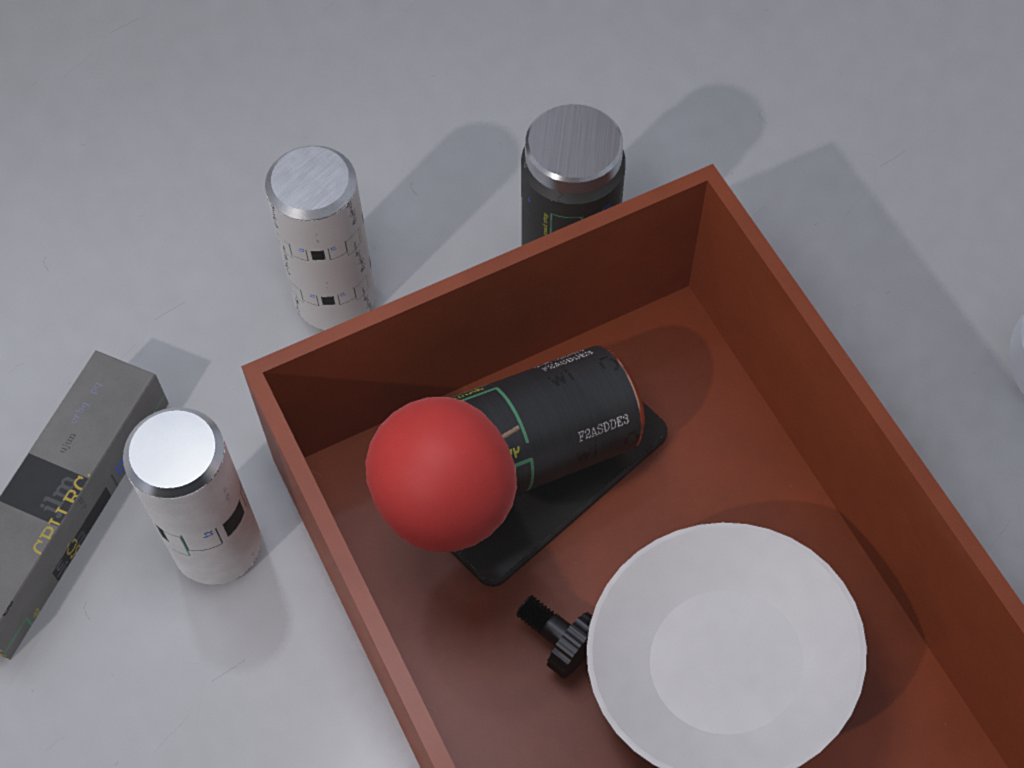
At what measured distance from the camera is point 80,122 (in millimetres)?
1062

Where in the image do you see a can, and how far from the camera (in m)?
[321, 234], 0.879 m

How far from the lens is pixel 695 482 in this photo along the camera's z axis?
3.031 ft

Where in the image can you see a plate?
[726,650]

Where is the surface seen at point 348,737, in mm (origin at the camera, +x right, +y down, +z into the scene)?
(-92, 200, 854)

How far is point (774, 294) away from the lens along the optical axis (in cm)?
86.6

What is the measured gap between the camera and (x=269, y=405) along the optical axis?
81.9 cm

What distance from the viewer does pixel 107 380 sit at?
0.92 meters

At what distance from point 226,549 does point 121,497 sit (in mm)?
106

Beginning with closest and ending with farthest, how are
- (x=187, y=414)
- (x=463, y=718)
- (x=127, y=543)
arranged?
(x=187, y=414) → (x=463, y=718) → (x=127, y=543)

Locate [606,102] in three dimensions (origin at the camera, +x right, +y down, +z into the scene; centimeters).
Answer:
(6.7, -19.9, 106.7)

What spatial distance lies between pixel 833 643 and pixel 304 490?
0.30 metres

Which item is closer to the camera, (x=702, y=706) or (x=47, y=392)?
(x=702, y=706)

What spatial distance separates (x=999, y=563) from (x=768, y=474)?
145mm

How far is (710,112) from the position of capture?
1.06m

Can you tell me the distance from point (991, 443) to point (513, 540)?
0.999ft

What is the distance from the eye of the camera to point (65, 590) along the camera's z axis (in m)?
0.90

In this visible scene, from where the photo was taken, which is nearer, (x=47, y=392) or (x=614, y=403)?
(x=614, y=403)

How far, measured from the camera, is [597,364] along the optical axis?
0.88m
